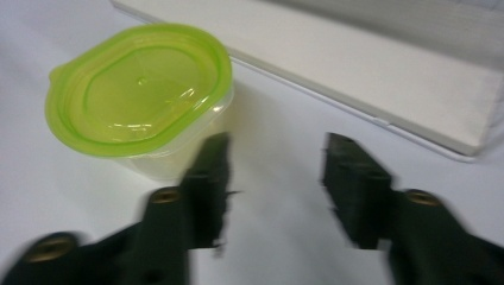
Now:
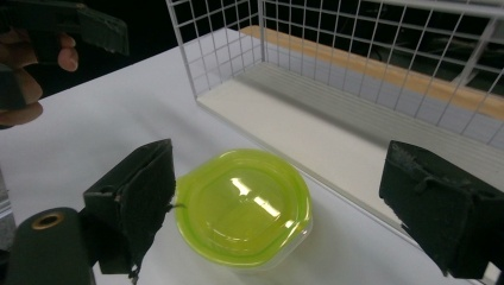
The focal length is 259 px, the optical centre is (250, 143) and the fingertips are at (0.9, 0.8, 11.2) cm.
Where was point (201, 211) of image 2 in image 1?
[88, 103]
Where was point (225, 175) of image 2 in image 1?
[122, 58]
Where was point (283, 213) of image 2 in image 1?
[195, 90]
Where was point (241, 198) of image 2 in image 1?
[141, 80]
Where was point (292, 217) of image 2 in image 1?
[207, 93]
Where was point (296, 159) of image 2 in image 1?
[230, 46]
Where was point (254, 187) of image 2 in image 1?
[160, 66]
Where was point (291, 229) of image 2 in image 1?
[200, 103]
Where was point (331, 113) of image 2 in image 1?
out of view
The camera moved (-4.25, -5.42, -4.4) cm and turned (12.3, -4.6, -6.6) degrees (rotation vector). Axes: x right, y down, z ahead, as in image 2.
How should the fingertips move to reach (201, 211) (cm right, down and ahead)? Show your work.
Match in image 1: (88, 103)
Lens distortion: small
Without the rotation = (88, 103) rotated by (-12.3, 4.6, 6.6) degrees = (120, 143)
Shift in x = 120 − 201 = -81 px
Pixels from centre = 120 − 250 = -130 px
Depth = (focal length × move right − pixels from centre × move ahead) ÷ shift = (259 × (-4.25) − (-130) × (-4.4)) ÷ (-81) = (-1100.75 − 572) ÷ (-81) = -1672.75 ÷ (-81) = 20.7 cm
Right of the camera = (x − centre x) × depth ÷ focal length = (201 − 250) × 20.7 ÷ 259 = -3.9 cm
Down from the camera = (y − centre y) × depth ÷ focal length = (211 − 143) × 20.7 ÷ 259 = 5.4 cm
From the fingertips = (right, down, depth) − fingertips = (-3.9, 5.4, 20.7) − (0.9, 0.8, 11.2) = (-4.8, 4.6, 9.5) cm
Between the fingers? no
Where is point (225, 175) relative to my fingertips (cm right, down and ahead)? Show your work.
Match in image 1: (122, 58)
Lens distortion: small
Without the rotation = (122, 58) rotated by (-12.3, 4.6, 6.6) degrees = (159, 106)
Shift in y = 106 − 175 = -69 px
Pixels from centre = 106 − 143 = -37 px
Depth = (focal length × move down − pixels from centre × move ahead) ÷ shift = (259 × (-5.42) − (-37) × (-4.4)) ÷ (-69) = (-1403.78 − 162.8) ÷ (-69) = -1566.58 ÷ (-69) = 22.7 cm
Right of the camera = (x − centre x) × depth ÷ focal length = (225 − 250) × 22.7 ÷ 259 = -2.2 cm
Down from the camera = (y − centre y) × depth ÷ focal length = (175 − 143) × 22.7 ÷ 259 = 2.8 cm
From the fingertips = (right, down, depth) − fingertips = (-2.2, 2.8, 22.7) − (0.9, 0.8, 11.2) = (-3.1, 2.0, 11.5) cm
Between the fingers? no
